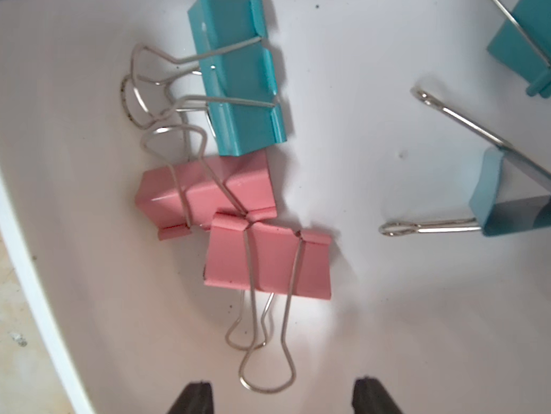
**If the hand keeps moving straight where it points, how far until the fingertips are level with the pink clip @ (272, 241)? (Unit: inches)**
2.5

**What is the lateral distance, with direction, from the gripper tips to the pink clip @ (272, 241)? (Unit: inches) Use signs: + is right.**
-0.1

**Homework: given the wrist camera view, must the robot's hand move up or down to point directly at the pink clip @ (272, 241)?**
up

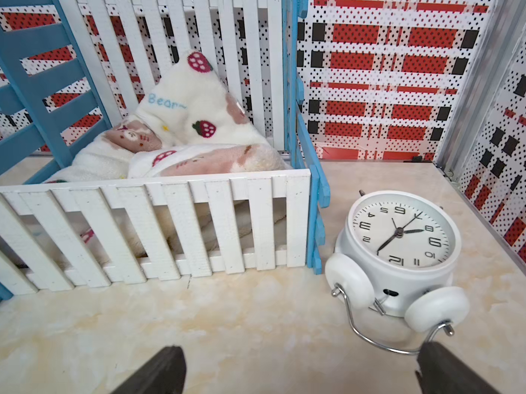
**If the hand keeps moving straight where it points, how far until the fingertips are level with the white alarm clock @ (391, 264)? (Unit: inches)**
4.2

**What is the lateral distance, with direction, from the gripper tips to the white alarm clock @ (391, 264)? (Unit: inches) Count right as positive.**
+2.9

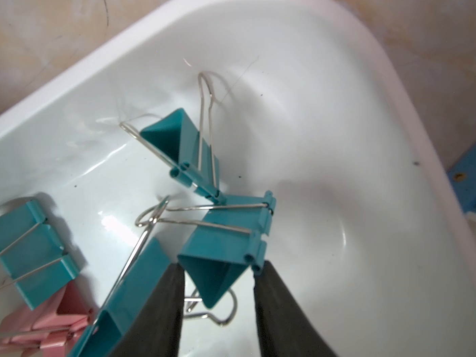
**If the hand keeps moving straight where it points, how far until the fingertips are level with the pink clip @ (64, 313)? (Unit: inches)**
0.6

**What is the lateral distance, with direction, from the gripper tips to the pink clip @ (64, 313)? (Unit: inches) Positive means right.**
-3.5

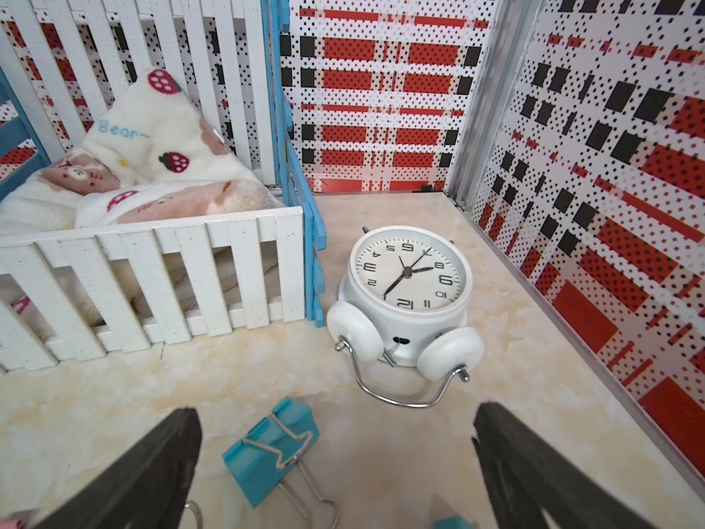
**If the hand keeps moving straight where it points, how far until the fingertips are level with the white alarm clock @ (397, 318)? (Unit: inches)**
4.4

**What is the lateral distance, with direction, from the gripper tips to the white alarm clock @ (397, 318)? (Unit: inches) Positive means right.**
+1.8

